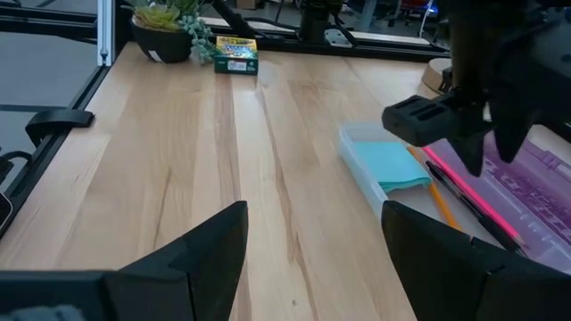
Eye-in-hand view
Would rotating the camera to the left push the thin pink stick @ (442,165) further from the centre of view?
=> Yes.
Is the thin pink stick @ (442,165) closest to the left or right edge of the photo?
=> Right.
